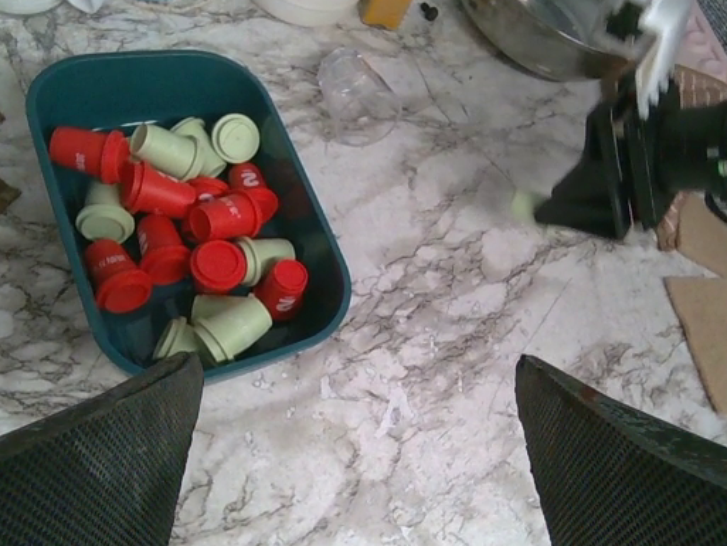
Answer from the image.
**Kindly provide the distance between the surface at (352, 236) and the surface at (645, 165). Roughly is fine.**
About 9 inches apart.

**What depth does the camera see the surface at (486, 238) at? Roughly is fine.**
21 inches.

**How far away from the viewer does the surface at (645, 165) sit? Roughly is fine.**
Close to 15 inches.

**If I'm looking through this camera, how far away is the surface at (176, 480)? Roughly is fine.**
Approximately 5 inches.

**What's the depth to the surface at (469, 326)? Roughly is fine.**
19 inches or so.

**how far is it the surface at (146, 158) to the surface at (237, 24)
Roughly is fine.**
I get 9 inches.

